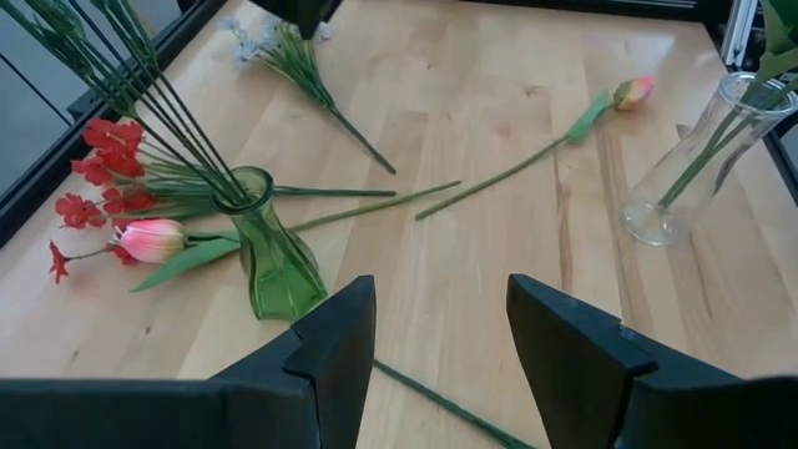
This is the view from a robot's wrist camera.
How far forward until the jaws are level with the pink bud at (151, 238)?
20 cm.
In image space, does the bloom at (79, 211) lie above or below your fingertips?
Above.
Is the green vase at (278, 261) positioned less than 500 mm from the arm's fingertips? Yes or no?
Yes.
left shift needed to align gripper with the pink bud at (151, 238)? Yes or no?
Yes.
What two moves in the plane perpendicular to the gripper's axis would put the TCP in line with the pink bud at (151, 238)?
Left by 21 cm / down by 6 cm.
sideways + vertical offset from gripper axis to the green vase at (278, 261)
Left by 10 cm / down by 6 cm.
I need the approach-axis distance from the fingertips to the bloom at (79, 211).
24 cm.
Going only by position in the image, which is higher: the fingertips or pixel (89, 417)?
The fingertips.
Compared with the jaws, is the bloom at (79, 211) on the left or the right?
Left.
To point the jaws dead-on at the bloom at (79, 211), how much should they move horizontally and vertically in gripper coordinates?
Left by 30 cm / down by 5 cm.
